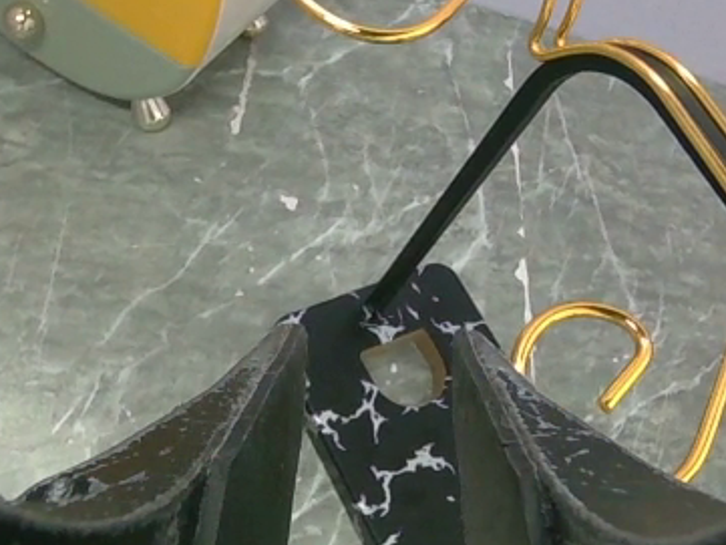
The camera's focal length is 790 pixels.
depth to point (280, 435) - 4.9 inches
closer: point (214, 184) or point (449, 491) - Point (449, 491)
point (131, 43) ↔ point (280, 435) distance - 15.3 inches
farthest of point (598, 423) and point (131, 43) - Point (598, 423)
real distance point (598, 423) to point (218, 182) - 12.0 inches
viewer distance to point (483, 192) - 23.9 inches
camera range to point (218, 182) - 21.0 inches
